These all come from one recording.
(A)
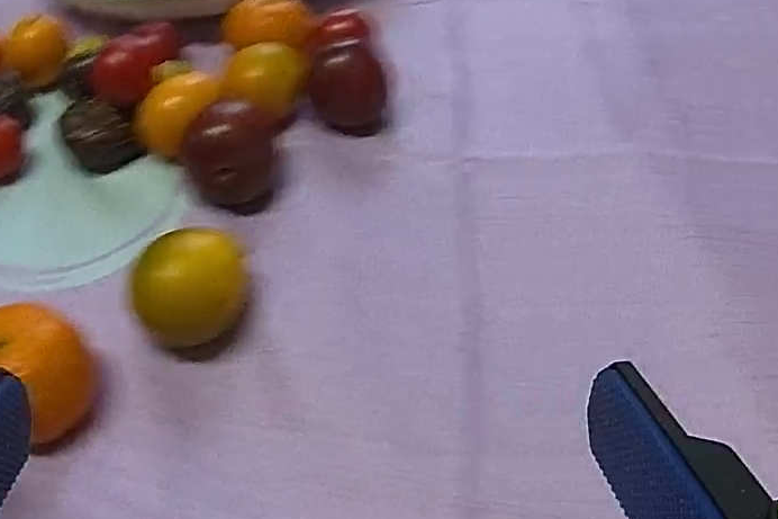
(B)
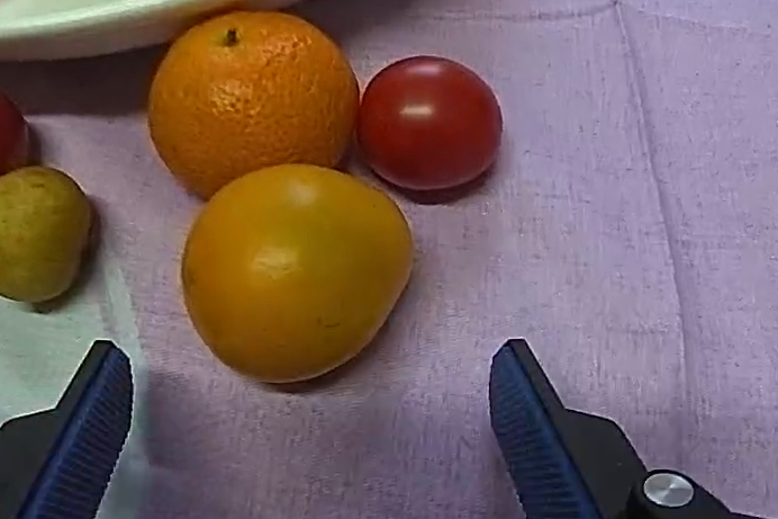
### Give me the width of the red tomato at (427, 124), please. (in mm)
30 mm.

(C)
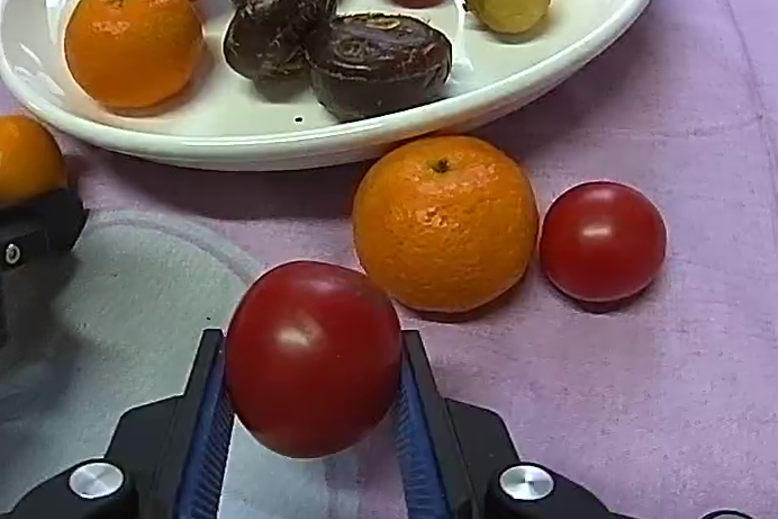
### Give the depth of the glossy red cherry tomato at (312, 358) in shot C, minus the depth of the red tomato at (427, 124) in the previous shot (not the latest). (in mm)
-29 mm.

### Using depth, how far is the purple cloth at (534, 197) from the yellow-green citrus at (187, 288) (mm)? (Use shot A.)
137 mm.

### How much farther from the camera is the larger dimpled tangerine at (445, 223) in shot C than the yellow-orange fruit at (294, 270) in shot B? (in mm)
37 mm.

